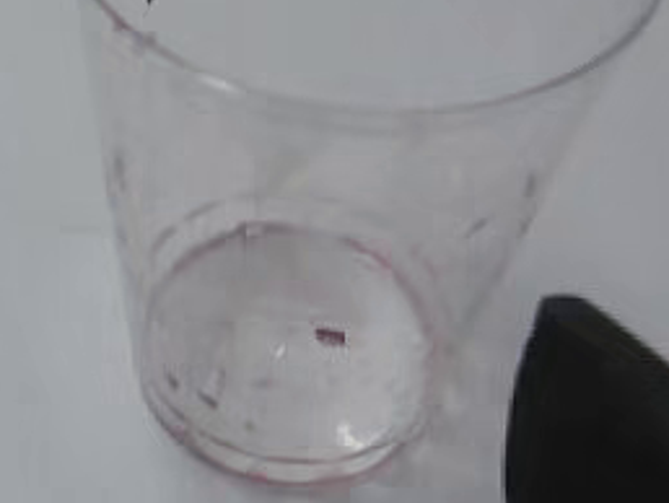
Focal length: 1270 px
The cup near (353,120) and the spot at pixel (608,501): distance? Approximately 46mm
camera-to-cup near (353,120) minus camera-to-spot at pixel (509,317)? Approximately -100mm
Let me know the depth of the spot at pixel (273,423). Approximately 190mm
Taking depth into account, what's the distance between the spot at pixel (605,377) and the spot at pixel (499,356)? Approximately 118mm
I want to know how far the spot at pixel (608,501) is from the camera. Approximately 107mm
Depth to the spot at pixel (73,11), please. Approximately 267mm
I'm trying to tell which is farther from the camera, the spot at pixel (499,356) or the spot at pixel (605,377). The spot at pixel (499,356)
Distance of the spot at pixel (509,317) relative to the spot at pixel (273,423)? Approximately 59mm
